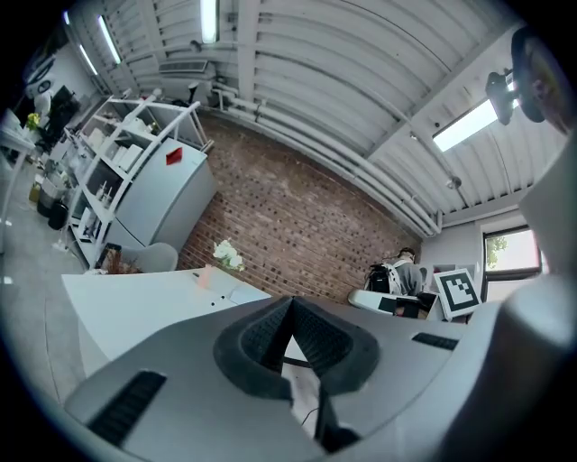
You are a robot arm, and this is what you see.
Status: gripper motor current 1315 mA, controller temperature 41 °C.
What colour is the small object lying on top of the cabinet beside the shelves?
Red
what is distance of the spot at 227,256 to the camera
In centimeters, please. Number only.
66
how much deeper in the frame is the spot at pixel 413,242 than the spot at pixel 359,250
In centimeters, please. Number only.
32
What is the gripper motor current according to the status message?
The gripper motor current is 1315 mA.
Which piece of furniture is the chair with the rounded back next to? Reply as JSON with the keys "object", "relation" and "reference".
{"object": "chair", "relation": "next to", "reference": "white table"}
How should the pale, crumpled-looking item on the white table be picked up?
Gently, with a light grip
